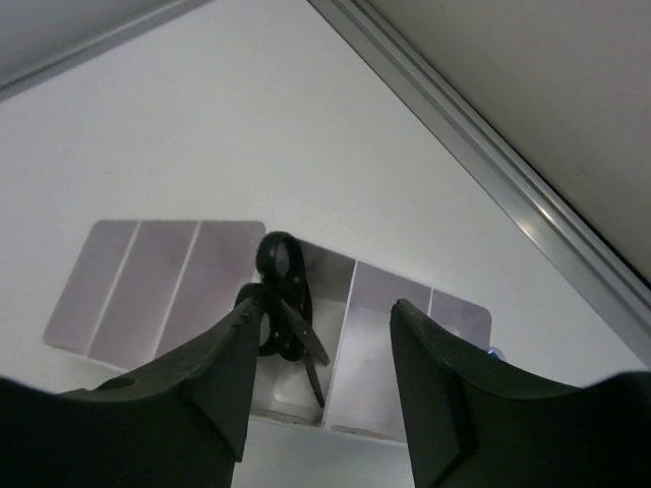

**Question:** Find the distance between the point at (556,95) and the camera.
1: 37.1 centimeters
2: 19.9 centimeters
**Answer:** 1

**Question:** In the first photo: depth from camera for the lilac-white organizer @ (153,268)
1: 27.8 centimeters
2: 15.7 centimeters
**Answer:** 1

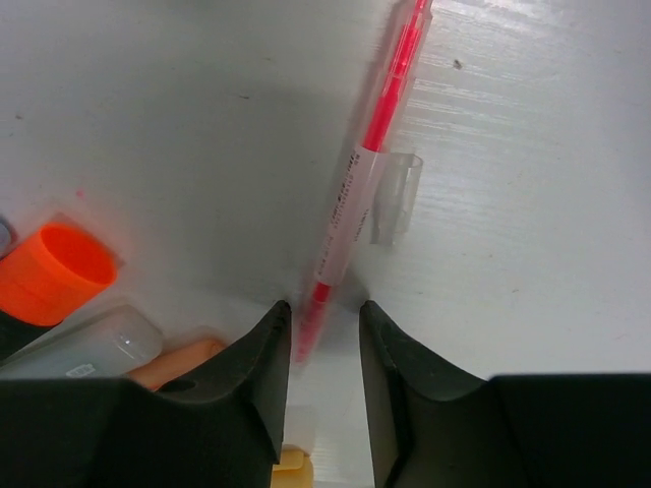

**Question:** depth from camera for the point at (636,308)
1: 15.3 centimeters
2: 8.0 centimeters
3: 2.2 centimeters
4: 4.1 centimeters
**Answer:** 1

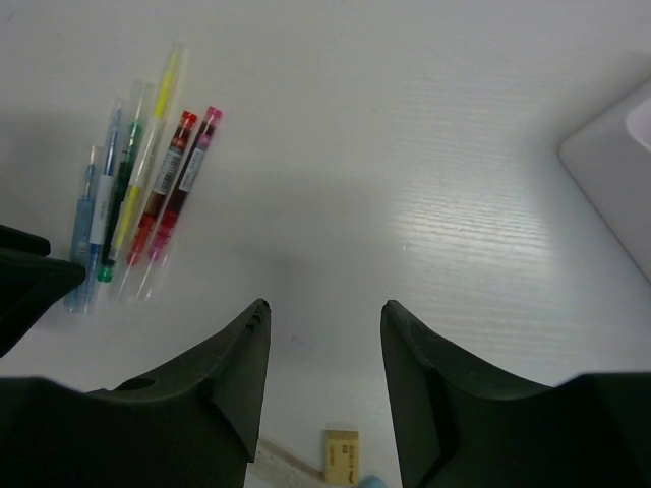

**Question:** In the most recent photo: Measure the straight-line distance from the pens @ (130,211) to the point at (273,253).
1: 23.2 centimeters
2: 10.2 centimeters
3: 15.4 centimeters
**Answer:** 2

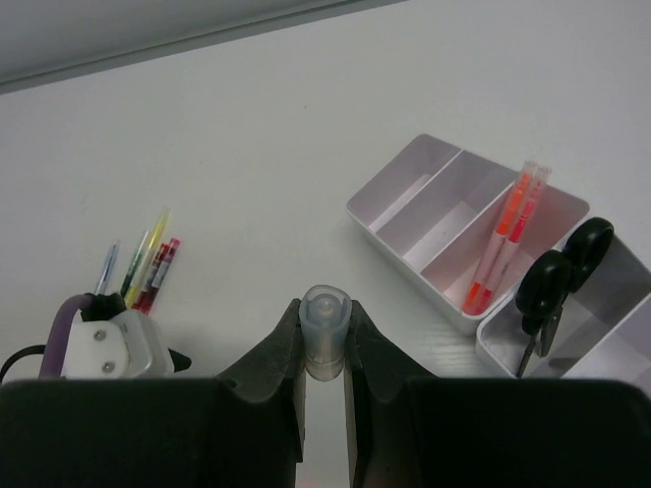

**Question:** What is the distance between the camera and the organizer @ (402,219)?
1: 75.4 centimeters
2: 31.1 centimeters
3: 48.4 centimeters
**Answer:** 2

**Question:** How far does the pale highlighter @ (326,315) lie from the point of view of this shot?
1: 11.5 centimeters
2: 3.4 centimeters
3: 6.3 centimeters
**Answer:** 1

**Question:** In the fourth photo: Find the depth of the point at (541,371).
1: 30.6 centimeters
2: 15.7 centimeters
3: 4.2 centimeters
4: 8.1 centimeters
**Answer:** 1

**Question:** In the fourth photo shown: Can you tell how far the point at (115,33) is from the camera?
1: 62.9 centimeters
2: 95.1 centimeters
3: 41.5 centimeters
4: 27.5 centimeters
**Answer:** 1

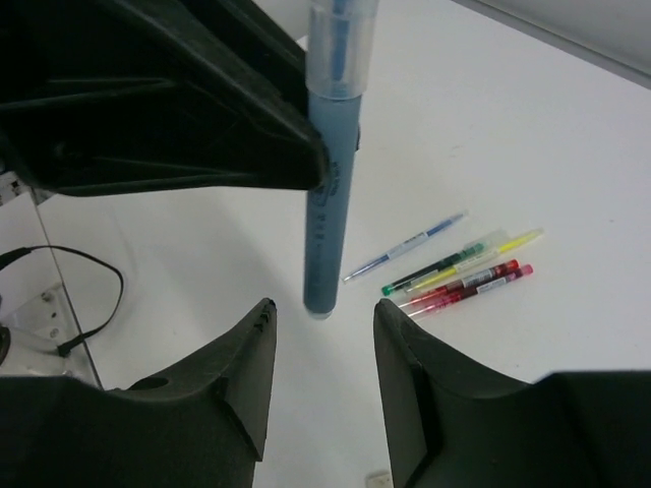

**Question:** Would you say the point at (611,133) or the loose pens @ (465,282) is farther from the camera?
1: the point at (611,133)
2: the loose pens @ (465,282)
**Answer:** 1

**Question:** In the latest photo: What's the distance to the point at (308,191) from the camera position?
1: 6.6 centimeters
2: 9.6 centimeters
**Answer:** 2

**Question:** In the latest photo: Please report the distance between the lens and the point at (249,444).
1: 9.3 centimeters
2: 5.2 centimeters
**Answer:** 1

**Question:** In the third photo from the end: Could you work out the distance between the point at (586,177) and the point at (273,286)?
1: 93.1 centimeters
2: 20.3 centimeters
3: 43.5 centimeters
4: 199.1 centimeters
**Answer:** 2

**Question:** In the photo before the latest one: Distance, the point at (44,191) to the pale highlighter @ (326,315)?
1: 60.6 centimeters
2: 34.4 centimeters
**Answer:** 1

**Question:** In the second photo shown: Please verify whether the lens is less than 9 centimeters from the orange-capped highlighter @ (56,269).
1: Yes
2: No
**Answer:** 2

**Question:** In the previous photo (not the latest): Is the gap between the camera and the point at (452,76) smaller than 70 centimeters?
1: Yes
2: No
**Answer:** 1

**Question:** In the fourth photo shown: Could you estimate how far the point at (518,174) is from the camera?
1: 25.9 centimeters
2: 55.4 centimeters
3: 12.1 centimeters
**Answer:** 1

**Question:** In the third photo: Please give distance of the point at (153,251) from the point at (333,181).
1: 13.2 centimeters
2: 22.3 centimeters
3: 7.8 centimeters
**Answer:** 1

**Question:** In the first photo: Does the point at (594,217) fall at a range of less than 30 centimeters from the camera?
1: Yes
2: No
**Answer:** 2

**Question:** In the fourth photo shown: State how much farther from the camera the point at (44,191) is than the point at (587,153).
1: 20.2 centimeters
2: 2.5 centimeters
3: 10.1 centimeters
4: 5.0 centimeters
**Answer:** 1

